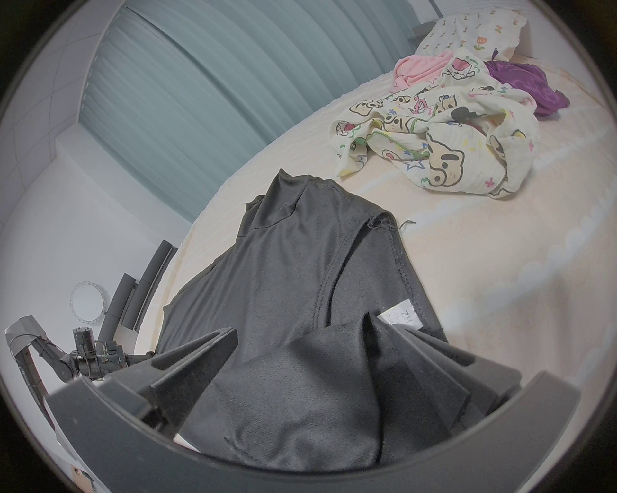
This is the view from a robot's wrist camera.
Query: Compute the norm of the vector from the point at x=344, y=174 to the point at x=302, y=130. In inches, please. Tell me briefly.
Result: Close to 24.6 in.
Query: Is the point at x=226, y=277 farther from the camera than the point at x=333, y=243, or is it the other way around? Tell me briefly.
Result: Probably the point at x=226, y=277.
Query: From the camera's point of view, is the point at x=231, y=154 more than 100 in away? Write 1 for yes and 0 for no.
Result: 0
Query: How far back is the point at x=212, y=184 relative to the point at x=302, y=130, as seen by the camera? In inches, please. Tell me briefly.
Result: Looks like 43.4 in.
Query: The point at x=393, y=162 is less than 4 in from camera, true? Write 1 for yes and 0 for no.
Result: 0
